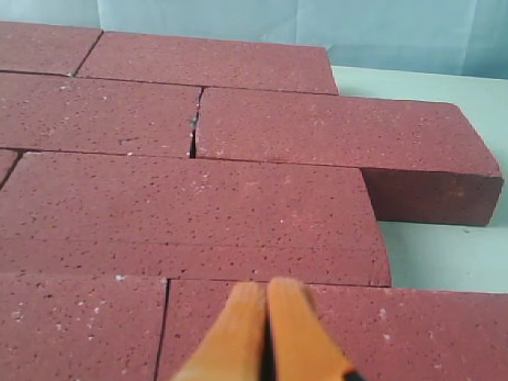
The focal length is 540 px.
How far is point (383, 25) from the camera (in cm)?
68.4
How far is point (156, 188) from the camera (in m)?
0.357
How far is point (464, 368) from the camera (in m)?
0.264
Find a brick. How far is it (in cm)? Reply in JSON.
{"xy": [430, 169], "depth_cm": 40.5}
